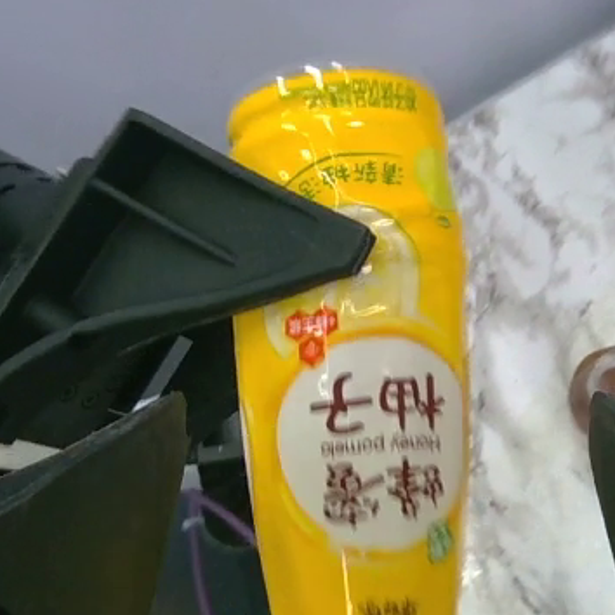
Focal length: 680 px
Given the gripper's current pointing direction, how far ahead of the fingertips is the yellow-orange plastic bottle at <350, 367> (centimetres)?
2.2 cm
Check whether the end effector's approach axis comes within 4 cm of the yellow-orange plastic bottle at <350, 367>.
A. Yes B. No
A
